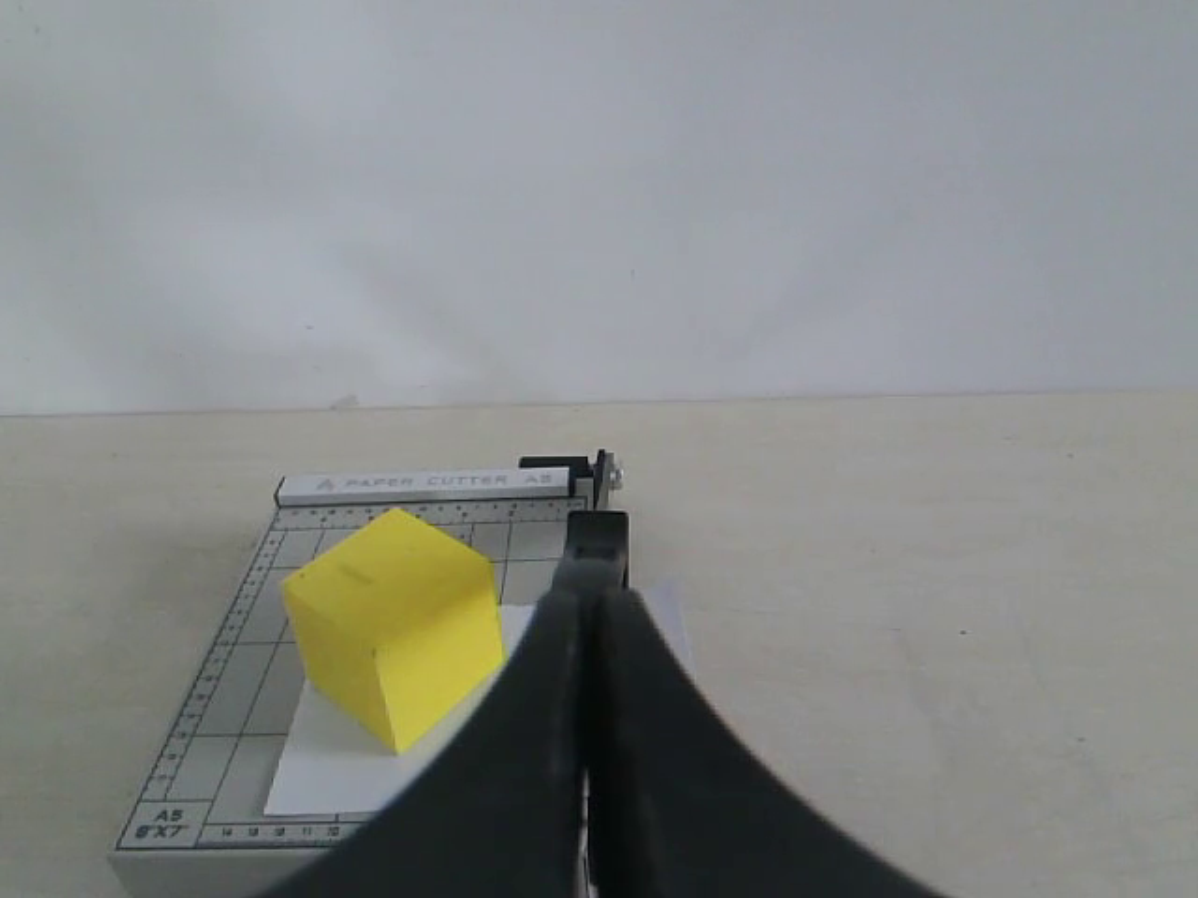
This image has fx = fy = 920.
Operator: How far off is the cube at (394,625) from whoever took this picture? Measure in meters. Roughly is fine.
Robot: Approximately 0.35 meters.
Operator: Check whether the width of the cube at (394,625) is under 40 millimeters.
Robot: no
